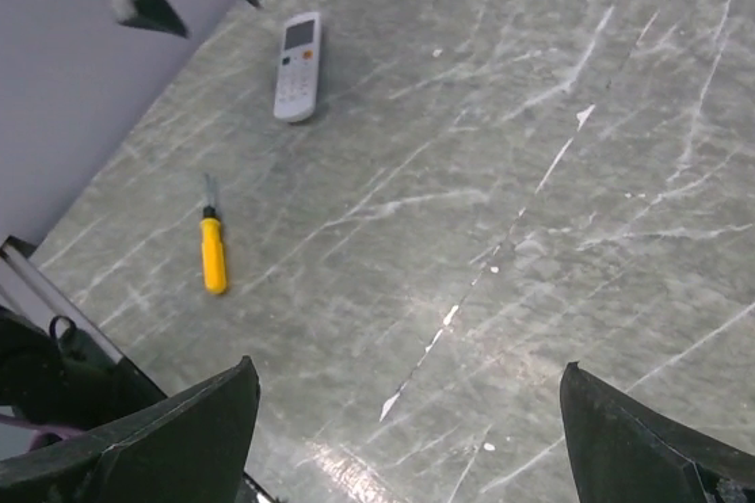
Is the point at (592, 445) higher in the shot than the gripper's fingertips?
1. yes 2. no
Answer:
2
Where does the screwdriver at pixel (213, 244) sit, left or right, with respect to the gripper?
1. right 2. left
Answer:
2
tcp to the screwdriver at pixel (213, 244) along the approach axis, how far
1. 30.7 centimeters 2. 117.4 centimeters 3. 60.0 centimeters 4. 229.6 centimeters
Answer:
1
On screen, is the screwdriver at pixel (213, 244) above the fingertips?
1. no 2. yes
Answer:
2
